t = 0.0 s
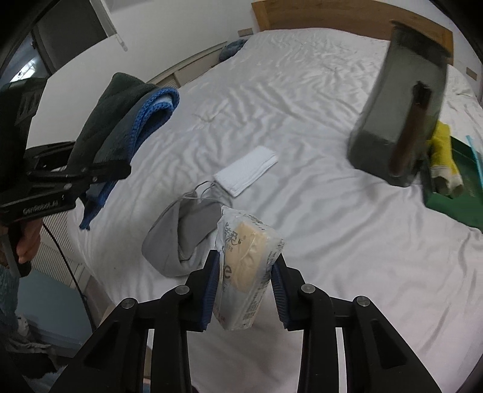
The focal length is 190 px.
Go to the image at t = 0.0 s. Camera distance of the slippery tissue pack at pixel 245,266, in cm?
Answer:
9.9
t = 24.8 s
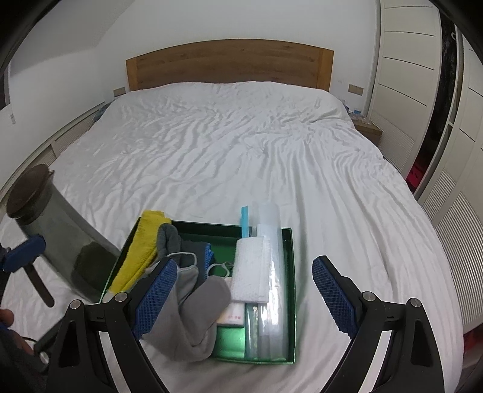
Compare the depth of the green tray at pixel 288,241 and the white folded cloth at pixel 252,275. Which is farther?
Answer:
green tray
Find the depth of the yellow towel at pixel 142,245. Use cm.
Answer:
27.9
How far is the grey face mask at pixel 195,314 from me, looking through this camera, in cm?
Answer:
19.0
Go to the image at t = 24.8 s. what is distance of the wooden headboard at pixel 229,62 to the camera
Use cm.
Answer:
112.2
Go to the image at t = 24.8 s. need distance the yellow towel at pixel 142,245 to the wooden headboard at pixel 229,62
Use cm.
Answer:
140.1
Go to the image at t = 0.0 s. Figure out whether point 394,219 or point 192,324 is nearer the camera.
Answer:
point 192,324
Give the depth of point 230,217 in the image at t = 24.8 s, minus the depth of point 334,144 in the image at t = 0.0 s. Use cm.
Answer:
9.9
